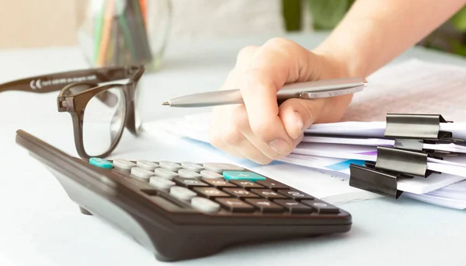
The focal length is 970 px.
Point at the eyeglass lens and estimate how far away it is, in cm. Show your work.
Location: (103, 120)
Edges: (91, 155), (116, 87)
Size in the image = √((116 − 91)² + (155 − 87)²) = 72 px
Physical size ≈ 4.9 cm
Depth = focal length × physical size ÷ size in the image = 970 × 4.9 ÷ 72 = 66.0 cm
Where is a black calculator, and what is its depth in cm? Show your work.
Location: (186, 202)
Edges: (16, 141), (349, 228)
Size in the image = √((349 − 16)² + (228 − 141)²) = 344 px
Physical size ≈ 16.7 cm
Depth = focal length × physical size ÷ size in the image = 970 × 16.7 ÷ 344 = 47.1 cm
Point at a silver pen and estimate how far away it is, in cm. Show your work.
Location: (281, 95)
Edges: (163, 103), (366, 84)
Size in the image = √((366 − 163)² + (103 − 84)²) = 204 px
Physical size ≈ 12.6 cm
Depth = focal length × physical size ÷ size in the image = 970 × 12.6 ÷ 204 = 59.9 cm
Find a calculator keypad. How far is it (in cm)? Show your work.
Location: (219, 189)
Edges: (93, 163), (338, 210)
Size in the image = √((338 − 93)² + (210 − 163)²) = 249 px
Physical size ≈ 12.7 cm
Depth = focal length × physical size ÷ size in the image = 970 × 12.7 ÷ 249 = 49.5 cm
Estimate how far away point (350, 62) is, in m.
0.675
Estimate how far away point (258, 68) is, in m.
0.587
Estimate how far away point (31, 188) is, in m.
0.571
